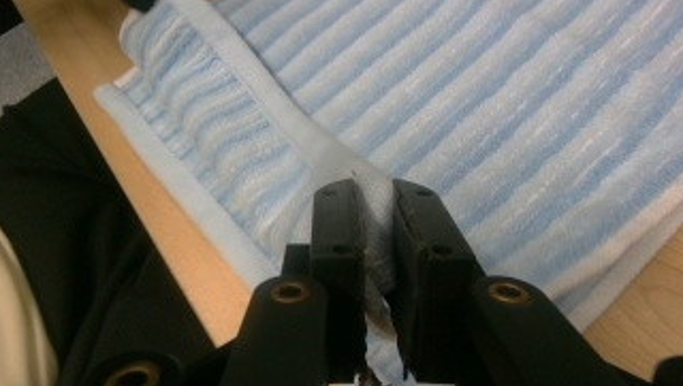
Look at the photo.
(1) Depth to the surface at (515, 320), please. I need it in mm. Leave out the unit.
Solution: 66
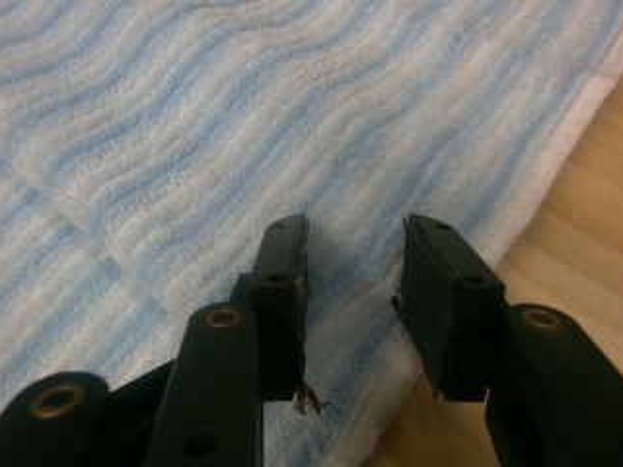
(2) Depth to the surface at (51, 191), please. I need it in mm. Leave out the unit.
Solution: 120
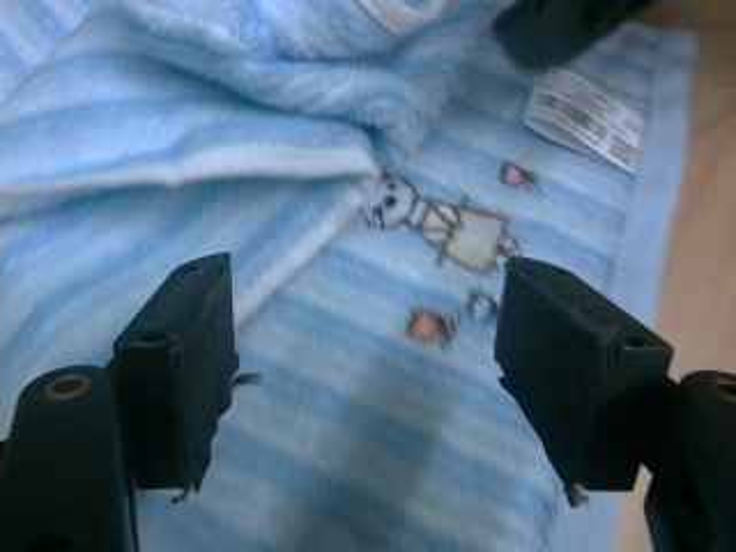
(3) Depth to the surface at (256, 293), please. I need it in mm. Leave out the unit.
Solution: 137
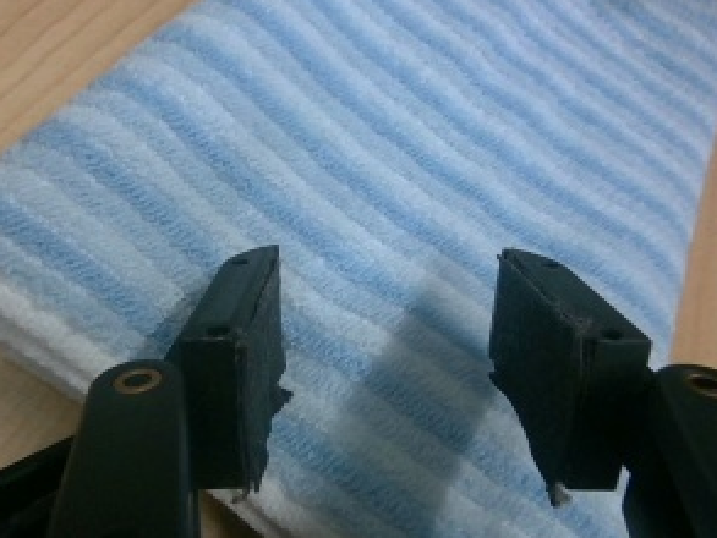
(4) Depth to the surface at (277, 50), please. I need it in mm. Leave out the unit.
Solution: 154
